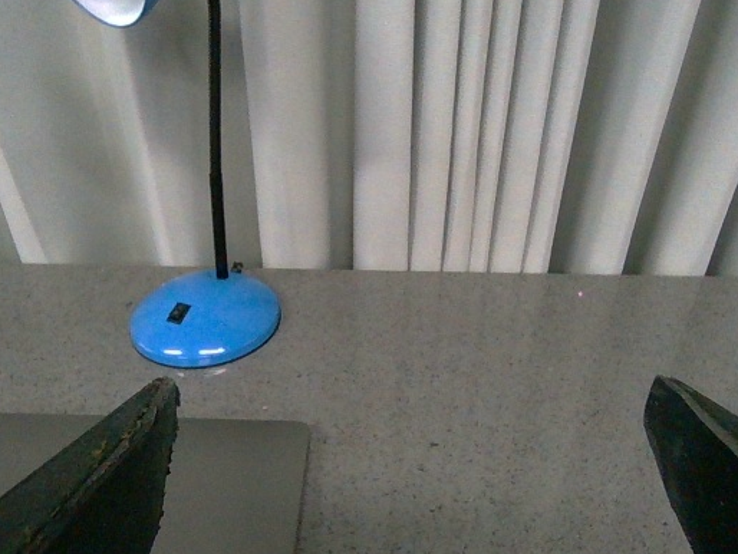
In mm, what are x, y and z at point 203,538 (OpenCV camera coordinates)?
(-102, 161, 351)

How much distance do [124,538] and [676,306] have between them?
608mm

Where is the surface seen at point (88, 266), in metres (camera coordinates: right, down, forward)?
(-0.320, -0.012, 0.640)

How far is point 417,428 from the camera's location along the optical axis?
0.44m

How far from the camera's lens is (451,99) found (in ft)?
1.71

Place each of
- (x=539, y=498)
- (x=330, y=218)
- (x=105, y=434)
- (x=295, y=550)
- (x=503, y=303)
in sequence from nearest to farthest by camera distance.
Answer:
(x=105, y=434), (x=295, y=550), (x=539, y=498), (x=503, y=303), (x=330, y=218)

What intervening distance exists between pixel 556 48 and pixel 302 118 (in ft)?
0.78

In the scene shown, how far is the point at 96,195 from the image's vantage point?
2.098ft

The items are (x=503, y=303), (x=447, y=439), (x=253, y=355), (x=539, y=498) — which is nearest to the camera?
(x=539, y=498)

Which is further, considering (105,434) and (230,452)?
(230,452)

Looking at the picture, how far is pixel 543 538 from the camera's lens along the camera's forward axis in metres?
0.36

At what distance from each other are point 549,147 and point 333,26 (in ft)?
0.76

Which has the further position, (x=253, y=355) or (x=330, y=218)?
(x=330, y=218)

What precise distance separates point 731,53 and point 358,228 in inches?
15.20

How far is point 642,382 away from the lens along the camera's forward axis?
48.5cm

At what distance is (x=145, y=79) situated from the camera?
52.6 centimetres

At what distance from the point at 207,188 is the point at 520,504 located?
43.3 centimetres

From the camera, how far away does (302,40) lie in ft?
1.66

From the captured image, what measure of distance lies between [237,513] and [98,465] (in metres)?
0.32

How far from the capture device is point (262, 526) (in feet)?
1.18

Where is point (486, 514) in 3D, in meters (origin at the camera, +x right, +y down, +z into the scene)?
(0.076, 0.155, 0.375)

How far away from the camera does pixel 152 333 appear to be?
1.670 feet

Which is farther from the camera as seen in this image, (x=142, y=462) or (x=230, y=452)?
(x=230, y=452)
